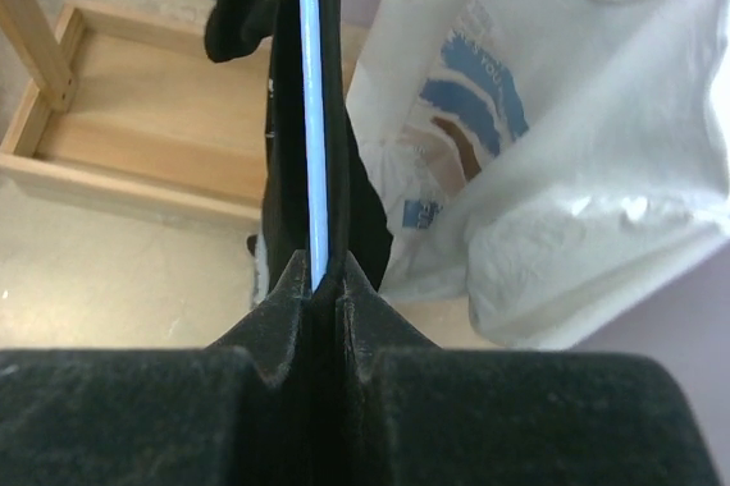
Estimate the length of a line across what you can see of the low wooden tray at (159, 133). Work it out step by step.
Real size ≈ 24.2 cm
Edges: (123, 205), (163, 20)
Size in the image = sqrt((163 - 123)^2 + (205 - 20)^2) = 189 px
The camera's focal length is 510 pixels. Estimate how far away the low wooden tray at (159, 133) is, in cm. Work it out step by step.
Distance from the camera = focal length * real size / size in the image = 510 * 24.2 / 189 = 65.3 cm
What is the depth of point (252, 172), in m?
0.642
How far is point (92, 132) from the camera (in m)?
0.625
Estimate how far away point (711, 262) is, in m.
0.459
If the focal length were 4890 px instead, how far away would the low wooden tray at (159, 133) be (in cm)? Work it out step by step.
Distance from the camera = focal length * real size / size in the image = 4890 * 24.2 / 189 = 626.1 cm
